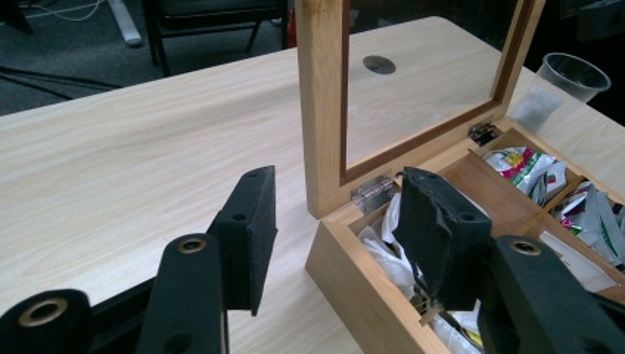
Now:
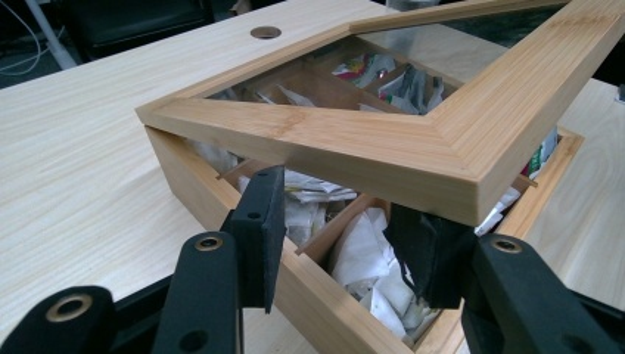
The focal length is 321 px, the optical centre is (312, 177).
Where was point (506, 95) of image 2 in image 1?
out of view
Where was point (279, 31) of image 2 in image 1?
[393, 66]
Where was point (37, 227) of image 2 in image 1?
hidden
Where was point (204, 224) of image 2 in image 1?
[350, 326]
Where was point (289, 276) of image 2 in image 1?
out of view
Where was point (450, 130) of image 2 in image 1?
out of view
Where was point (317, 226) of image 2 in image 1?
out of view
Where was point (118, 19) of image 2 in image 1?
out of view
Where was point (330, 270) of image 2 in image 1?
out of view
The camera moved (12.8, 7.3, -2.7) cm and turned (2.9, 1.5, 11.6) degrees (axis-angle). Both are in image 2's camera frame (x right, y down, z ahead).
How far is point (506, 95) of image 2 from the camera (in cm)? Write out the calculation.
In image 1: out of view, so can't triangulate
Depth by eye ≈ 8.8 cm
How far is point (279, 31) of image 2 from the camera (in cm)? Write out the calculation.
In image 1: (393, 66)
Lens distortion: small
With the camera's turn undone = (393, 66) rotated by (-2.9, -1.5, -11.6) degrees = (361, 72)
Parallax in x = 361 - 279 = 82 px
Pixels from centre = 361 - 312 = 49 px
Depth = (focal length × move right - pixels from centre × move ahead) / parallax = (321 × 12.8 - 49 × (-2.7)) / 82 = (4108.8 - (-132.3)) / 82 = 4241.1 / 82 = 51.7 cm
